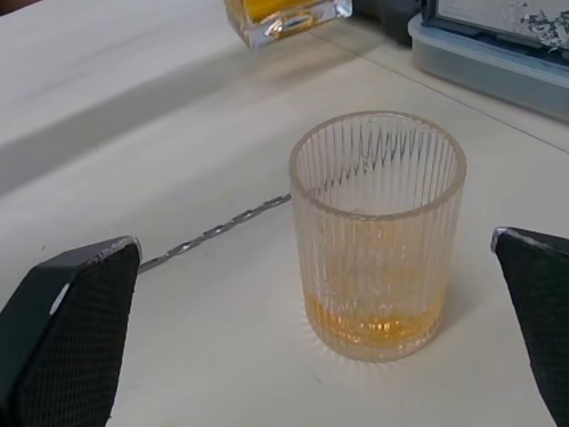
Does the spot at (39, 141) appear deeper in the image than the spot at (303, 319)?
Yes.
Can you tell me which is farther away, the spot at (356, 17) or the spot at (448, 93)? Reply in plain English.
In terms of distance to the camera, between the spot at (356, 17) and the spot at (448, 93) the larger belongs to the spot at (356, 17).
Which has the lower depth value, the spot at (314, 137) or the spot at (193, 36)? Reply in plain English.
Between the spot at (193, 36) and the spot at (314, 137), the nearer to the camera turns out to be the spot at (314, 137).
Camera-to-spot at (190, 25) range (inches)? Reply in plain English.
The z-distance from the camera to the spot at (190, 25) is 21 in.
